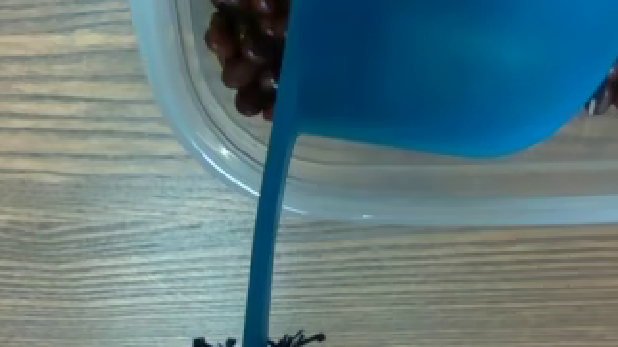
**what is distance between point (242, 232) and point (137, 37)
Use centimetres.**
Approx. 8.1 cm

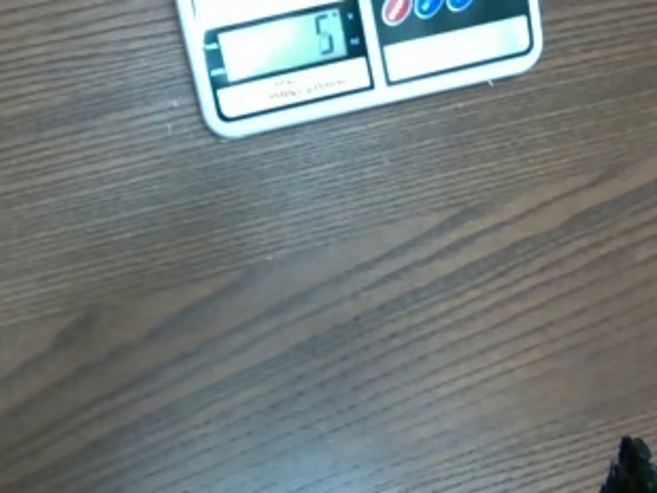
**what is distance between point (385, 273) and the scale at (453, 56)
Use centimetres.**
Approx. 10.1 cm

